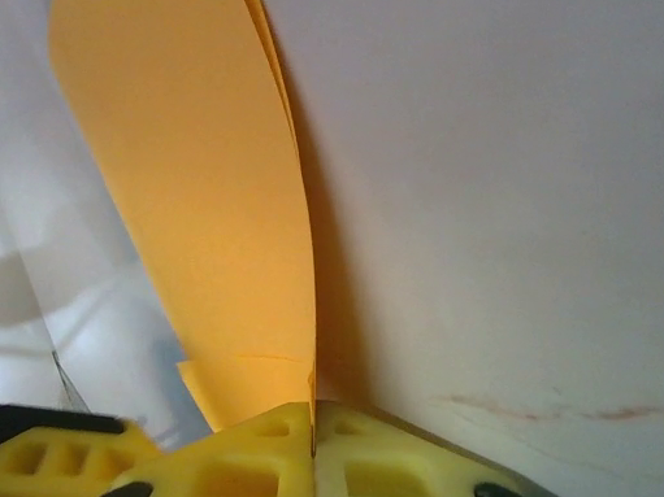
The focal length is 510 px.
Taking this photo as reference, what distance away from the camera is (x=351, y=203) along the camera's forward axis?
7.7 cm

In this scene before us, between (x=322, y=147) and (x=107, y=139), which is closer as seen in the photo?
(x=322, y=147)

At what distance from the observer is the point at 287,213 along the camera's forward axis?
0.091 meters

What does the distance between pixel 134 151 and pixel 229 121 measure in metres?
0.059

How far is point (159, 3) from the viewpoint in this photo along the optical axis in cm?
10.1

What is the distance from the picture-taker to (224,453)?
0.071 metres

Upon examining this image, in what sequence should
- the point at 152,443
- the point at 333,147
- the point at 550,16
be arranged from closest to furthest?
the point at 550,16
the point at 333,147
the point at 152,443

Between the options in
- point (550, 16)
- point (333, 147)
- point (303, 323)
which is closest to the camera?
point (550, 16)

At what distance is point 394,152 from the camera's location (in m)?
0.066

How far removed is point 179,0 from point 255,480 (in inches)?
3.36

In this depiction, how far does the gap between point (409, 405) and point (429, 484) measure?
0.051 feet

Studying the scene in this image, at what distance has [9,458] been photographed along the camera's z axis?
13.3cm

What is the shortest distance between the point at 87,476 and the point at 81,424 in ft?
0.058

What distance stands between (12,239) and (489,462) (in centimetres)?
67.2

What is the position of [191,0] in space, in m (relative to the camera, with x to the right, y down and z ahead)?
(-0.026, -0.045, 0.091)

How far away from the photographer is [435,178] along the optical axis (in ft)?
0.205

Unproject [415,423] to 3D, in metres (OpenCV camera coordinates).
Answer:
(0.013, 0.028, 0.082)

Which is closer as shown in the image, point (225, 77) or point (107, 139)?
point (225, 77)

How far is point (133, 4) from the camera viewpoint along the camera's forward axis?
0.111 meters

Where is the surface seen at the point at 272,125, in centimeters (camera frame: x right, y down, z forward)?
(-1.0, -2.1, 8.5)

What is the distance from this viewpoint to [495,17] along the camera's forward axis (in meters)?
0.050

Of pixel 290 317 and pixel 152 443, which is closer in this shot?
pixel 290 317
